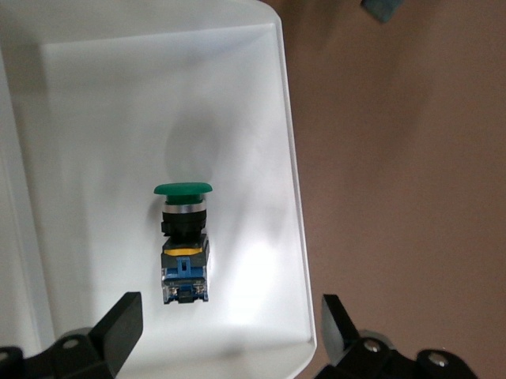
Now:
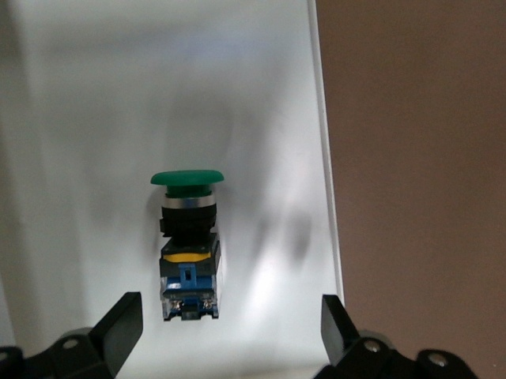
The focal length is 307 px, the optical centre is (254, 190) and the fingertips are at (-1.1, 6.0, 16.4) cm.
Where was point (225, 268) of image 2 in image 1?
[213, 260]
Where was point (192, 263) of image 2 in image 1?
[187, 256]
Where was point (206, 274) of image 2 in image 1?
[198, 265]
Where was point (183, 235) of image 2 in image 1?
[179, 234]
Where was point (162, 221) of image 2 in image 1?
[163, 223]
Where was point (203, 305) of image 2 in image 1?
[196, 291]
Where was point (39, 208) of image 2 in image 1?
[57, 213]
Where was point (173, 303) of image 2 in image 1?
[171, 290]
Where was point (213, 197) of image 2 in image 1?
[204, 203]
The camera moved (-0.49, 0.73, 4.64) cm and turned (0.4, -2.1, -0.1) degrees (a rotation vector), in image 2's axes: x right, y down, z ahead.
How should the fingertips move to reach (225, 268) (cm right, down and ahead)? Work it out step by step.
Same point in image 1: (213, 260)
Lens distortion: small
Corrected for the turn = (213, 260) rotated by (-0.4, 2.1, 0.1) degrees = (224, 262)
Parallax in y = 262 − 268 = -6 px, too small to triangulate
Depth by eye ≈ 21.0 cm
Right of the camera = (x − centre x) × depth ÷ focal length = (225 − 254) × 21.0 ÷ 307 = -2.0 cm
Down from the camera = (y − centre y) × depth ÷ focal length = (268 − 190) × 21.0 ÷ 307 = 5.3 cm
Offset = (right, down, depth) − fingertips = (-2.0, 5.3, 21.0) − (-1.1, 6.0, 16.4) = (-0.9, -0.7, 4.6) cm
Between the fingers? no
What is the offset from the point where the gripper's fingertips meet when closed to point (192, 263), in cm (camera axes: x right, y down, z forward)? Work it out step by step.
Same point in image 1: (187, 256)
Lens distortion: small
Corrected for the turn = (187, 256) rotated by (-0.4, 2.1, 0.1) degrees = (198, 258)
Parallax in x = 198 − 192 = 6 px, too small to triangulate
Depth by eye ≈ 16.7 cm
Right of the camera = (x − centre x) × depth ÷ focal length = (192 − 254) × 16.7 ÷ 307 = -3.4 cm
Down from the camera = (y − centre y) × depth ÷ focal length = (263 − 190) × 16.7 ÷ 307 = 4.0 cm
Offset = (right, down, depth) − fingertips = (-3.4, 4.0, 16.7) − (-1.1, 6.0, 16.4) = (-2.3, -2.0, 0.3) cm
Between the fingers? no
